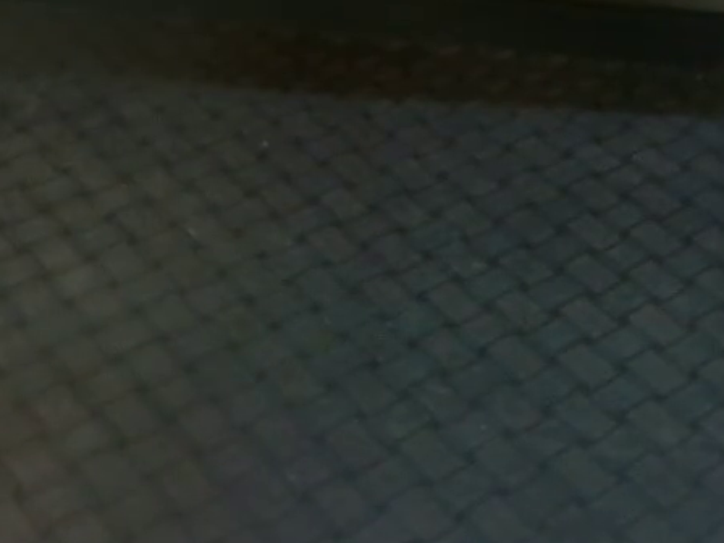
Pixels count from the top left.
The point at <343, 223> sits 0.355 metres from the camera.
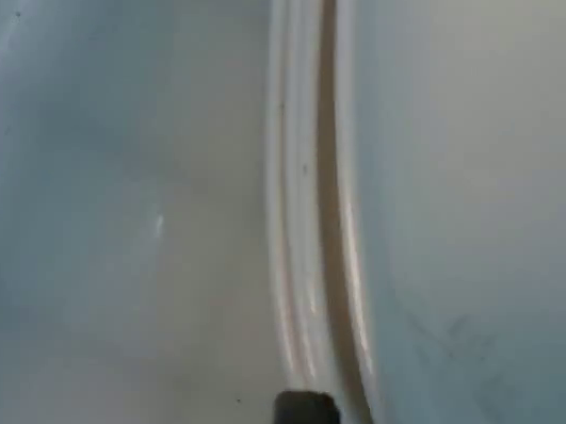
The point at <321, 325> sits 0.173 metres from the camera.
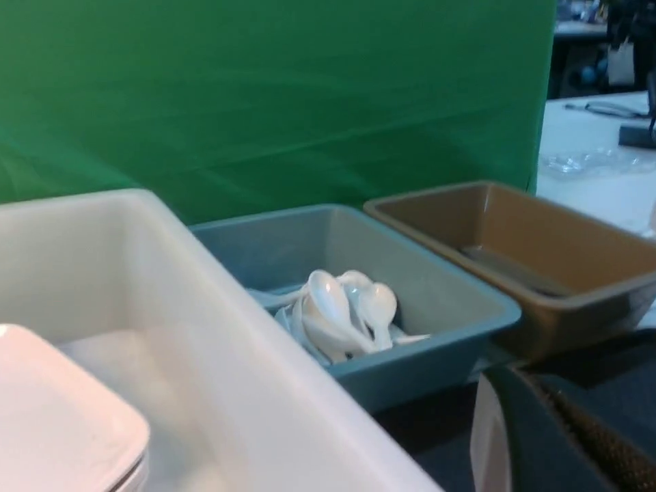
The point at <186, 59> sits 0.586 metres from the camera.
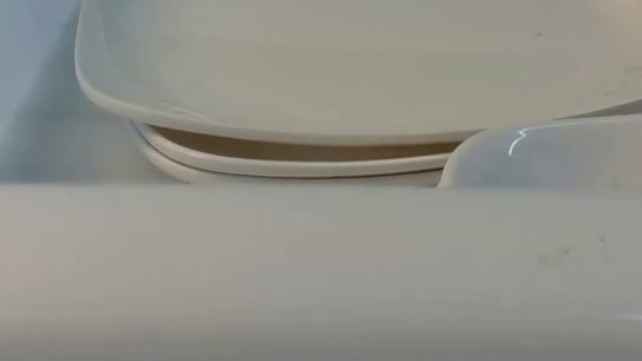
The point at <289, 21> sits 0.447 metres from the camera.
